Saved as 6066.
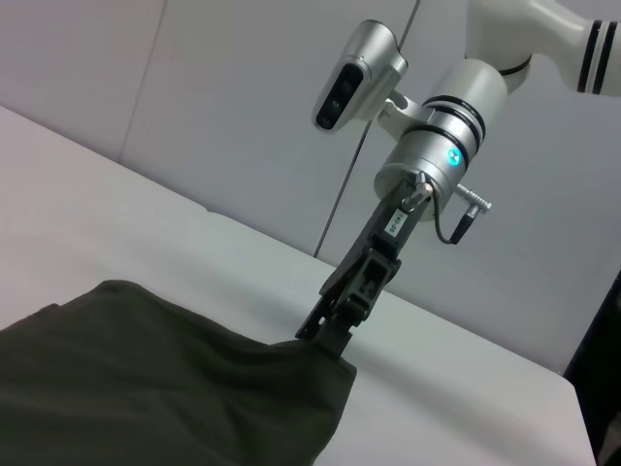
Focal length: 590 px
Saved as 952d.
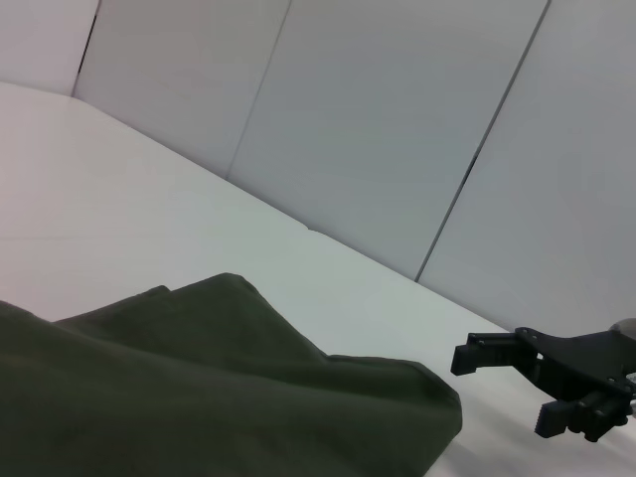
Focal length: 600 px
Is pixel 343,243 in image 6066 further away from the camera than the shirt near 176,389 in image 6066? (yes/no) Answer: Yes.
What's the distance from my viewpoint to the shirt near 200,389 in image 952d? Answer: 37.0 cm.
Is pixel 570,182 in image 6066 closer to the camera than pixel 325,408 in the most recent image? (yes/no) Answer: No.
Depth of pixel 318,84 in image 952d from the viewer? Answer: 93.0 cm.
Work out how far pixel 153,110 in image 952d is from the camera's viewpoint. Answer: 108.4 cm.
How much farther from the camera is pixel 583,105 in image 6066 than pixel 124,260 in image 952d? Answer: 22.2 cm.
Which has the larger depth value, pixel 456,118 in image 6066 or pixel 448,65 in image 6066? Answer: Pixel 448,65 in image 6066.
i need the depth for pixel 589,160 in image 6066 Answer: 76.7 cm.
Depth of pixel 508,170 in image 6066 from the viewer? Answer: 79.5 cm.
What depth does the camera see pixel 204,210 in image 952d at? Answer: 79.8 cm.
